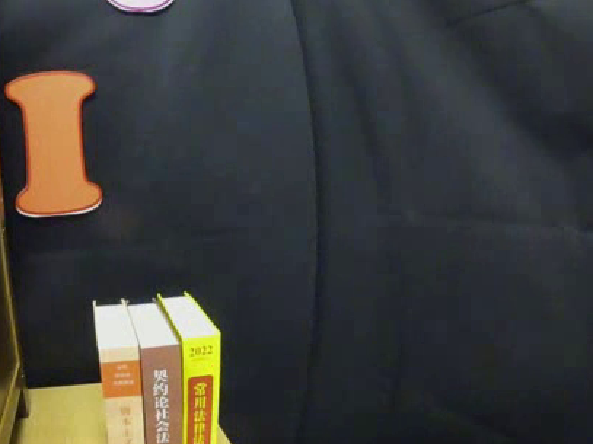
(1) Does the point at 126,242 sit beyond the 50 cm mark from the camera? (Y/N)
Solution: Y
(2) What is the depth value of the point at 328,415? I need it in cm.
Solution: 105.2 cm
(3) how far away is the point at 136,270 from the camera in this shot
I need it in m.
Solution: 0.883 m
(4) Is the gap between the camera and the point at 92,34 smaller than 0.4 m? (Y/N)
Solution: N
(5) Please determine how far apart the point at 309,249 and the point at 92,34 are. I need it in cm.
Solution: 69.4 cm
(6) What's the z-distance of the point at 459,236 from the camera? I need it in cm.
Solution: 79.7 cm
